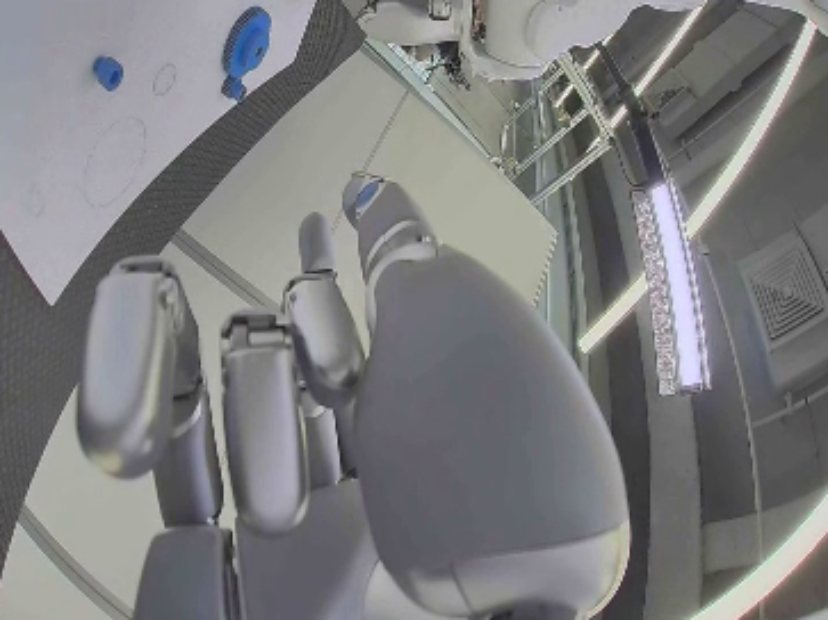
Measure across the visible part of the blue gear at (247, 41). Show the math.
Physical size ≈ 6.4 cm
Opposite edges: (235, 81), (259, 7)
Apparent size = √((259 − 235)² + (81 − 7)²) = 78 px
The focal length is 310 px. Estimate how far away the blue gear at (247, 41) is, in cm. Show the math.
Depth = focal length × physical size ÷ apparent size = 310 × 6.4 ÷ 78 = 25.4 cm
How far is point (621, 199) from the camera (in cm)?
205.3
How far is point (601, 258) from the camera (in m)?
2.123
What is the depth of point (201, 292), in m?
0.854
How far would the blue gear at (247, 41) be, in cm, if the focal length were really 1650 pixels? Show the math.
Depth = focal length × physical size ÷ apparent size = 1650 × 6.4 ÷ 78 = 135.4 cm
